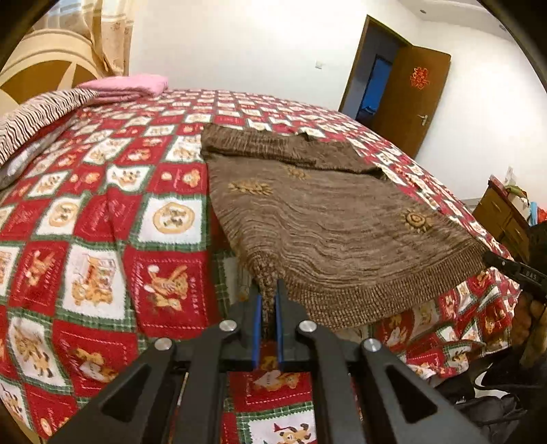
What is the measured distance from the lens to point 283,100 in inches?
46.37

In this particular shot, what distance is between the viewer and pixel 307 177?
371 mm

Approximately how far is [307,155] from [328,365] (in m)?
0.444

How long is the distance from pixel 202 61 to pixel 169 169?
2033 mm

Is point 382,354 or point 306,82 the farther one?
point 306,82

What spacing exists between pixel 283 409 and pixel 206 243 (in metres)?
0.198

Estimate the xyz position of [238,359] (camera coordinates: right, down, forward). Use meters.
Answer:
(-0.010, 0.046, 0.065)

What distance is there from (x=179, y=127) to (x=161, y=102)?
0.451m

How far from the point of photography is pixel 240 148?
0.391 metres

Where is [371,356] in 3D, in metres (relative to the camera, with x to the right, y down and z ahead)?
(0.036, 0.043, 0.057)

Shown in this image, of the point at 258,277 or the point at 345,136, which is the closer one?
the point at 258,277

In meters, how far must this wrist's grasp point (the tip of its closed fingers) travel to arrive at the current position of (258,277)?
0.011

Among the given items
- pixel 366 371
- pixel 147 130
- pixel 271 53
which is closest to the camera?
pixel 366 371

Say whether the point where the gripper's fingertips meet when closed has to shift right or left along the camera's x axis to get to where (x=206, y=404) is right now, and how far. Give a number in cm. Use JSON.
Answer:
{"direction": "left", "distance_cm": 1.7}

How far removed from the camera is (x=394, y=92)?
2125 mm

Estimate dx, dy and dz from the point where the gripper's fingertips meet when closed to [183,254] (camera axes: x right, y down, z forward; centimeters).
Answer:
(-8.5, -1.2, 7.2)

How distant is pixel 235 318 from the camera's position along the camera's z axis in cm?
8.5

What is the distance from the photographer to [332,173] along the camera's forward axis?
1.351 feet

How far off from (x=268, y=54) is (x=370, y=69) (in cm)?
303.0

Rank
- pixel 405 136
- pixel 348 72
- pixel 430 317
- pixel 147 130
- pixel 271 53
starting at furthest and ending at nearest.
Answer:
pixel 405 136 > pixel 348 72 > pixel 271 53 > pixel 147 130 > pixel 430 317

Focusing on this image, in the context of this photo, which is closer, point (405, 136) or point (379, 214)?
point (379, 214)

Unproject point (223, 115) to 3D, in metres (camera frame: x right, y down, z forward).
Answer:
(-0.141, -0.379, 0.589)

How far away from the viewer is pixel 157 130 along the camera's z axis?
0.440m

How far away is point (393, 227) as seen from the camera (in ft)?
0.946

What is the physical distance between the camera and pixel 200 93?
0.995m

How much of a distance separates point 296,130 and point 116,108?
0.775 metres

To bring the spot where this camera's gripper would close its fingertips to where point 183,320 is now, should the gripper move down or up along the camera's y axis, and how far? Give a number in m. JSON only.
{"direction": "down", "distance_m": 0.042}
